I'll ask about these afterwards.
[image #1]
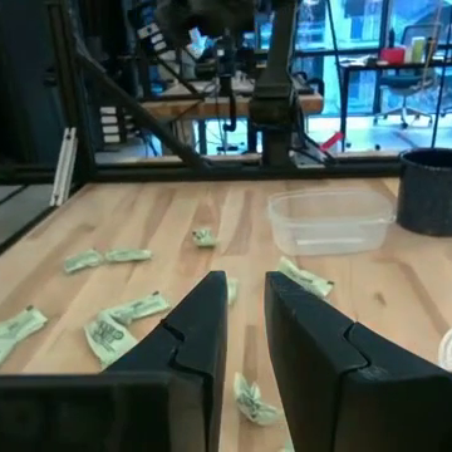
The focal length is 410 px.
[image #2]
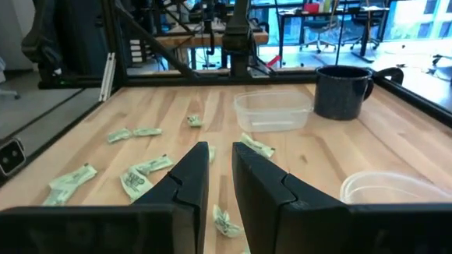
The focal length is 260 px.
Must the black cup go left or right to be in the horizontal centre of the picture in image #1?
left
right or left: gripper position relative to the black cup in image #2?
left
